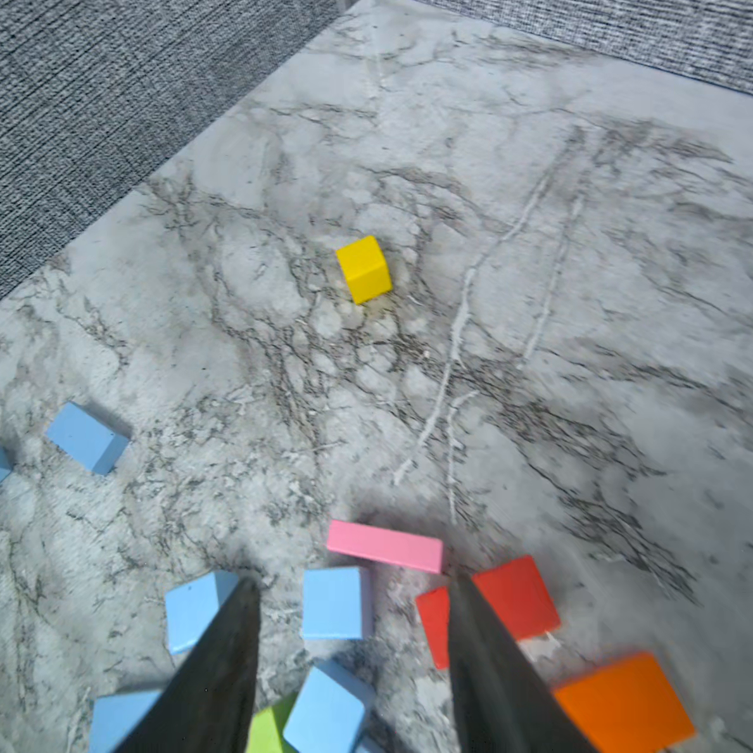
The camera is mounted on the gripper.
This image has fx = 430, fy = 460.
### Is the blue cube at a distance of less than 0.2 meters from the tips of the gripper fingers?
Yes

